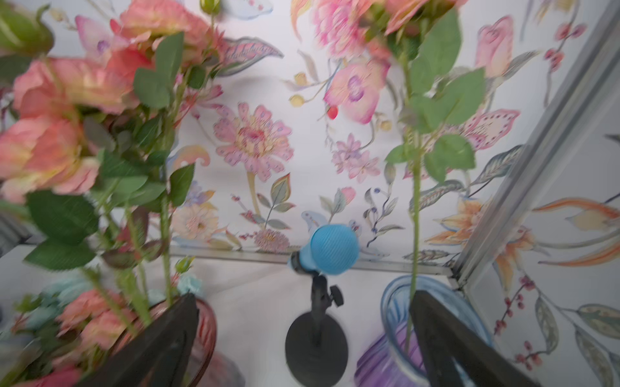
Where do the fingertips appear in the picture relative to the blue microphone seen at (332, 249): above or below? In the picture, the fingertips are below the blue microphone seen at (332, 249).
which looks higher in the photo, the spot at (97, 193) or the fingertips In the photo, the spot at (97, 193) appears higher than the fingertips.
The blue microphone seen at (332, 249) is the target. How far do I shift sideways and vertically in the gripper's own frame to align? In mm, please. The gripper should go 26 millimeters to the right and 53 millimeters down.
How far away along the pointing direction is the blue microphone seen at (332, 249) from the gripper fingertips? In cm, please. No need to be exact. Around 9 centimeters to go.
